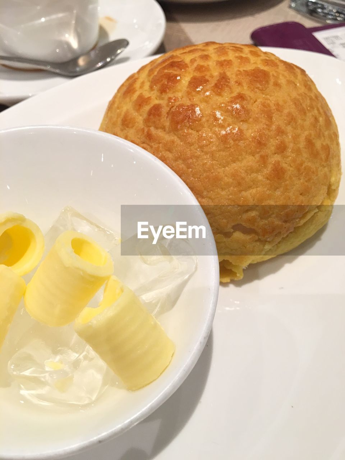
Query: I need the length of the golden brown crust at (234,138). (Unit: mm) Roughly is fine.
Result: 95 mm.
Query: Quick one: the golden brown crust at (234,138) or the purple card at (290,37), which is farther out from the camera?
Result: The purple card.
